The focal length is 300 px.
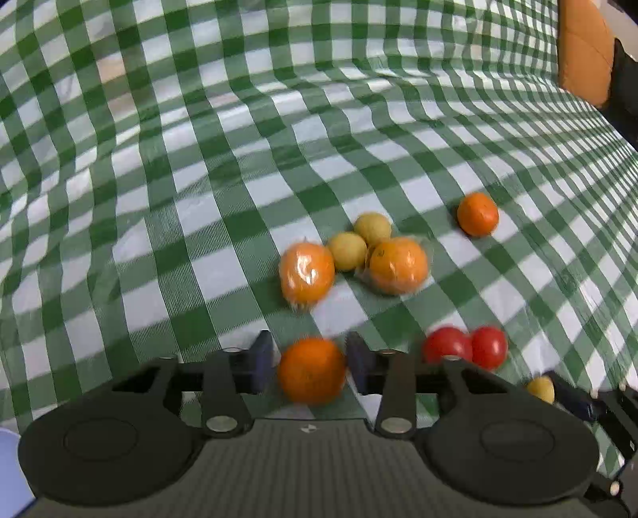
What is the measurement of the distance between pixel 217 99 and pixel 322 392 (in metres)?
0.323

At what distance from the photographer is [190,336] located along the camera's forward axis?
17.3cm

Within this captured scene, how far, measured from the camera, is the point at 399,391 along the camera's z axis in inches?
2.87

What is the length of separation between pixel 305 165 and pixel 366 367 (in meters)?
0.194

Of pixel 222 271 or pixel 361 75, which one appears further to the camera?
pixel 361 75

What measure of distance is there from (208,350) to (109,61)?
33.3cm

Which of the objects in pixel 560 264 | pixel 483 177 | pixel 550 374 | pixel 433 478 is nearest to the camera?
pixel 433 478

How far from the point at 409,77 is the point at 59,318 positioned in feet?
1.591

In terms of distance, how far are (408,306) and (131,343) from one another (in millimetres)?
187

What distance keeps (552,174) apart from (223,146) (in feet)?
1.295

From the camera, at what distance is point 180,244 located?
0.203m

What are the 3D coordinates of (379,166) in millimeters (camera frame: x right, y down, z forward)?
(60, -88, 249)

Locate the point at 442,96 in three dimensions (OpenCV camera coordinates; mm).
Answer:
(179, -231, 328)

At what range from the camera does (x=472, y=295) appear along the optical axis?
0.194 metres

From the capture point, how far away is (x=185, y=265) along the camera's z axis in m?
0.196

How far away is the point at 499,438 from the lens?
48 mm

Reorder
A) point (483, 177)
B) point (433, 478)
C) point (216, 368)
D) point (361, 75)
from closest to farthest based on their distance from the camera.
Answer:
point (433, 478) → point (216, 368) → point (483, 177) → point (361, 75)

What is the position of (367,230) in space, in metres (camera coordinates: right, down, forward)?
(0.038, -0.024, 0.197)

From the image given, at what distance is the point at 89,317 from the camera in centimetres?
17.2

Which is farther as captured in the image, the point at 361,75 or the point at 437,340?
the point at 361,75

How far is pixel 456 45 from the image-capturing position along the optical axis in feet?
1.197

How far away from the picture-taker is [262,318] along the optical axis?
0.181m

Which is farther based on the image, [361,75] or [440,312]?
[361,75]
